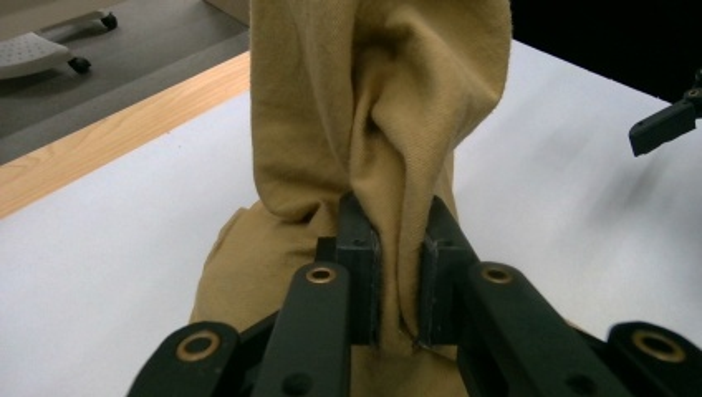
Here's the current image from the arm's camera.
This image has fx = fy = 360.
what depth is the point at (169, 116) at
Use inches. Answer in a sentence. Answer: From the viewpoint of this photo, the point at (169, 116) is 15.5 inches away.
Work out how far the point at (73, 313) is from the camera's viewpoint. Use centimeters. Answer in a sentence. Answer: The distance between the lens and the point at (73, 313) is 24.2 centimeters.
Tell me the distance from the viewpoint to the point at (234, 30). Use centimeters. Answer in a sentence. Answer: From where the picture was taken, the point at (234, 30) is about 163.2 centimeters away.
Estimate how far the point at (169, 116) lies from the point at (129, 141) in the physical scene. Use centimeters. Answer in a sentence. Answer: The point at (129, 141) and the point at (169, 116) are 4.9 centimeters apart.
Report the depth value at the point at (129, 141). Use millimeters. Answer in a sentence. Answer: The distance from the camera to the point at (129, 141) is 368 millimeters.
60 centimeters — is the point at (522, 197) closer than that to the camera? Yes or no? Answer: Yes.
